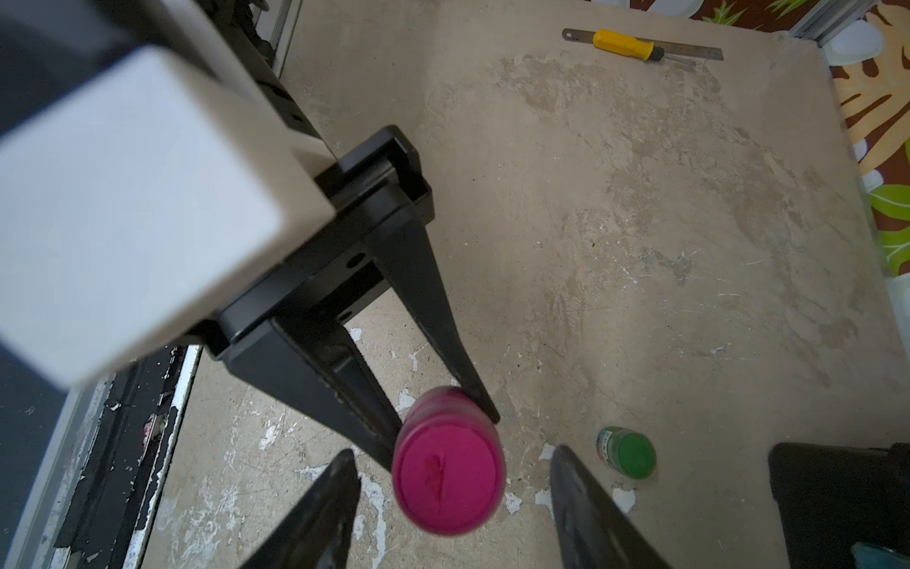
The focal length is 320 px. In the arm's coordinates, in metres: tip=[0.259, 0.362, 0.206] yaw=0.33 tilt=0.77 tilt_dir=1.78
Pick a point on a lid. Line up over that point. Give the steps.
Lid: at (449, 475)
Where the gripper would land: (455, 466)
Error right in the image ≈ -0.003 m
Error up in the image ≈ -0.001 m
Image right, in the arm's axes = (cos(yaw), sin(yaw)) = (cos(0.33), sin(0.33)) = (0.946, 0.324)
Image up, in the arm's axes = (-sin(yaw), cos(yaw)) = (-0.324, 0.946)
Move = error right · image right + error up · image up = -0.003 · (0.946, 0.324) + (-0.001) · (-0.324, 0.946) = (-0.003, -0.002) m
Target = tip + move = (0.259, 0.362) + (-0.003, -0.002) = (0.256, 0.360) m
Length of the move = √((-0.003)² + (-0.002)²) = 0.004 m
Lined up to begin with (within 0.02 m)? 0.004 < 0.02, so yes
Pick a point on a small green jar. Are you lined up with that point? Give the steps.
Small green jar: at (628, 452)
Where the gripper would land: (455, 466)
Error right in the image ≈ 0.159 m
Error up in the image ≈ -0.023 m, ignoring height (the point only appears above the landing spot because of the viewpoint)
Image right, in the arm's axes = (cos(yaw), sin(yaw)) = (cos(0.33), sin(0.33)) = (0.946, 0.324)
Image up, in the arm's axes = (-sin(yaw), cos(yaw)) = (-0.324, 0.946)
Move = error right · image right + error up · image up = 0.159 · (0.946, 0.324) + (-0.023) · (-0.324, 0.946) = (0.158, 0.030) m
Target = tip + move = (0.259, 0.362) + (0.158, 0.030) = (0.417, 0.392) m
Length of the move = √(0.158² + 0.030²) = 0.161 m
Lined up (within 0.02 m)? 0.161 ≥ 0.02, so no
